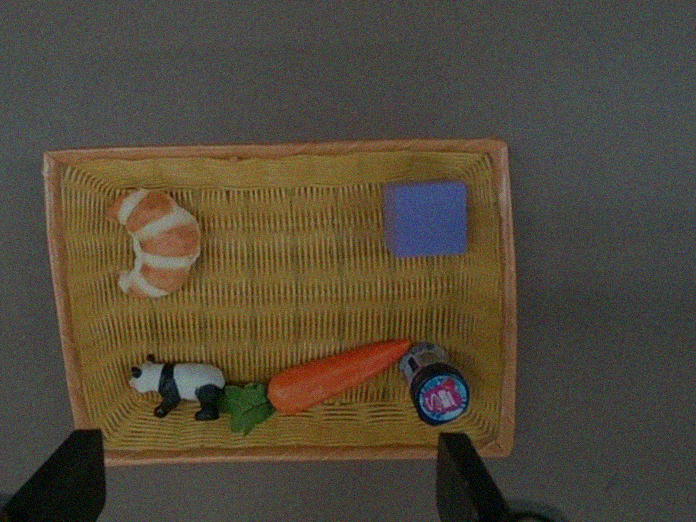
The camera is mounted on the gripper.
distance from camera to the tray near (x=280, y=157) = 0.480 m.
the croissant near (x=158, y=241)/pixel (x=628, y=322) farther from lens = Pixel (x=628, y=322).
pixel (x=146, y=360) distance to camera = 0.542 m.
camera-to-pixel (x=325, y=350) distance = 0.560 m.
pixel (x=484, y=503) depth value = 0.118 m.
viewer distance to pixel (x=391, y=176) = 0.528 m.
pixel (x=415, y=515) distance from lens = 0.599 m.
